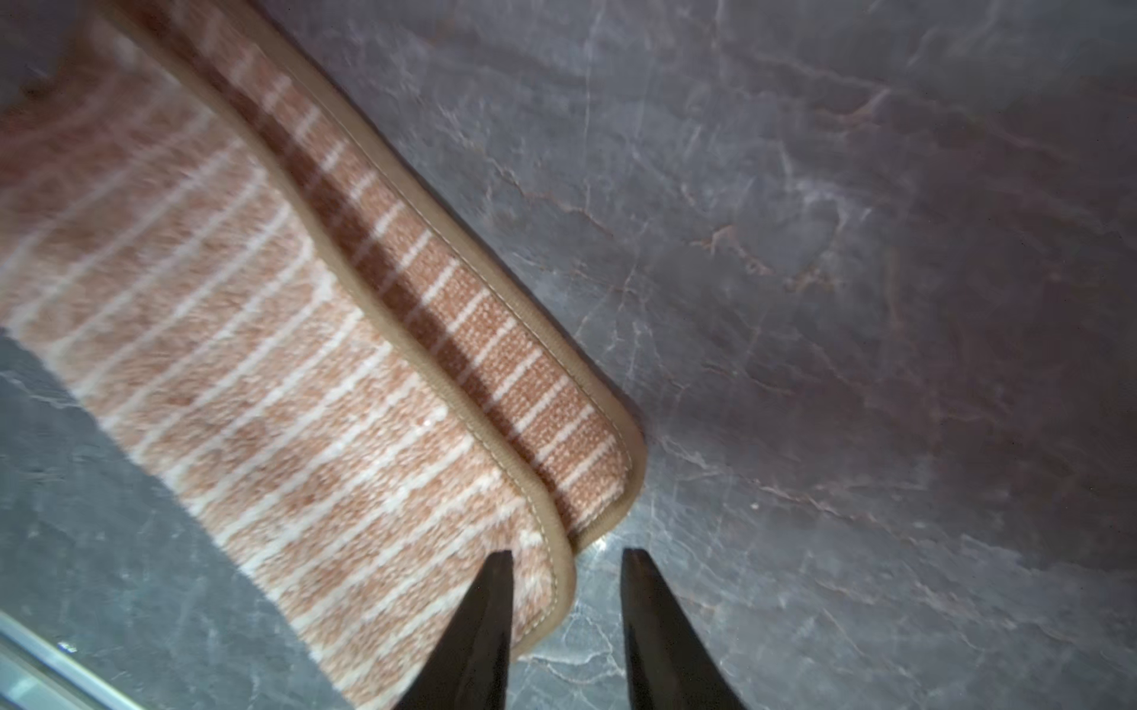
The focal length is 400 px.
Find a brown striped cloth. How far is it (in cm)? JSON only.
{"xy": [270, 314], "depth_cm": 14.5}
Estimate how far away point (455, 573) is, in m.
0.155
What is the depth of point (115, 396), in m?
0.147
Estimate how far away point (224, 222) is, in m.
0.143
